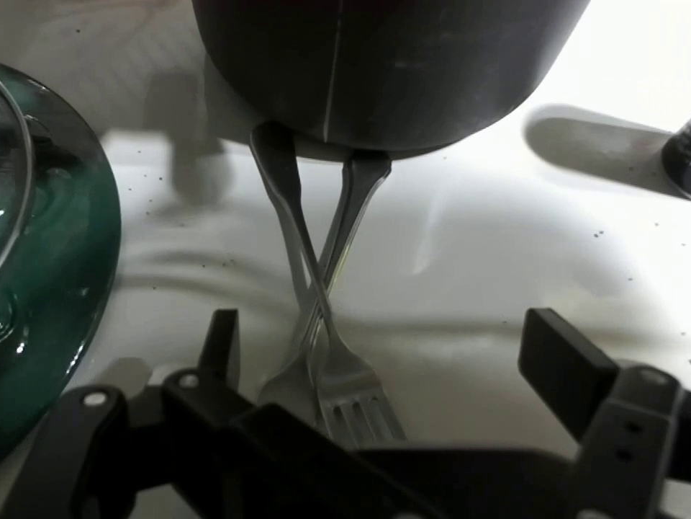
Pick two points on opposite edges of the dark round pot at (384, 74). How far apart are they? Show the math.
True size ~ 14.2 cm
Opposite edges: (223, 75), (544, 75)
Apparent size = 544 - 223 = 321 px
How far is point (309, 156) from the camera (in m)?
0.249
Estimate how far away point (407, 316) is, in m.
0.210
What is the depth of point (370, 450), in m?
0.098
